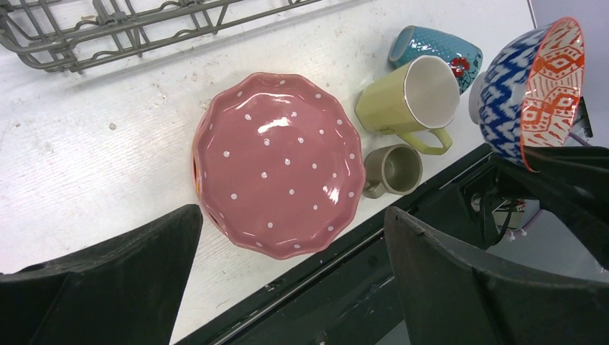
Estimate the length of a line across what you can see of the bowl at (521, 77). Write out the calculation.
Actual span ~ 11.0 cm
Edge pixels: (490, 146), (582, 37)
Span in pixels = sqrt((582 - 490)**2 + (146 - 37)**2) = 143 px
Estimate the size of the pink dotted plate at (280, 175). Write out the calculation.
Actual span ~ 19.3 cm
Edge pixels: (279, 75), (279, 259)
Span in pixels = 259 - 75 = 184 px
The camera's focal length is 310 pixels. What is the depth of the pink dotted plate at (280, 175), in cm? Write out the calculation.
Depth = focal length * actual span / span in pixels = 310 * 19.3 / 184 = 32.5 cm
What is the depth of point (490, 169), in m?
0.538
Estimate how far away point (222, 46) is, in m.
0.361
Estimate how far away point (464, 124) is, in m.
0.523
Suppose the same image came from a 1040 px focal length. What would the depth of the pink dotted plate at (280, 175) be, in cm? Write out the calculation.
Depth = focal length * actual span / span in pixels = 1040 * 19.3 / 184 = 109.1 cm
